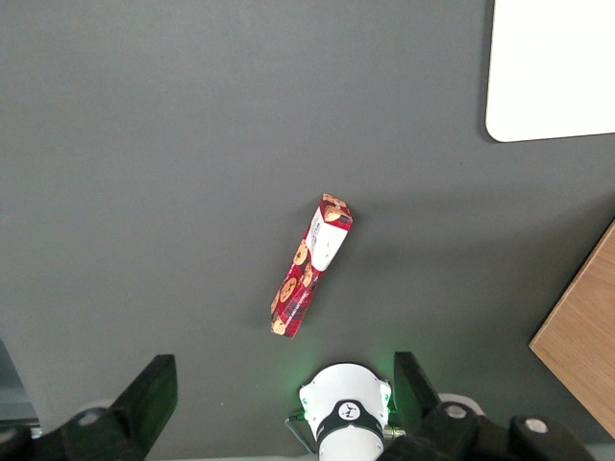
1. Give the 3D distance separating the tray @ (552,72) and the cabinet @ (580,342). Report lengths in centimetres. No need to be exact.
The estimated distance from the cabinet @ (580,342) to the tray @ (552,72) is 43 cm.
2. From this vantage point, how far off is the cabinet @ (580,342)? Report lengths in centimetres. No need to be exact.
The cabinet @ (580,342) sits 60 cm from the camera.
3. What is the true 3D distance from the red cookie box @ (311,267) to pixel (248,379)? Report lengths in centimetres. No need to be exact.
The segment joining the red cookie box @ (311,267) and pixel (248,379) has a length of 34 cm.
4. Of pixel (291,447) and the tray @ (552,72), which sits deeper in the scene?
In this photo, of pixel (291,447) and the tray @ (552,72), the more distant one is pixel (291,447).
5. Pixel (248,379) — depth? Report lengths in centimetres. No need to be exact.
From where the picture was taken, pixel (248,379) is about 77 cm away.
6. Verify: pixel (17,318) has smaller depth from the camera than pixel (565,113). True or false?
False.
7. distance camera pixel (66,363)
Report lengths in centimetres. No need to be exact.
The z-distance from the camera to pixel (66,363) is 76 cm.
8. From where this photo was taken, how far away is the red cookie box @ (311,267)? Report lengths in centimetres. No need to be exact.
From where the picture was taken, the red cookie box @ (311,267) is about 57 cm away.
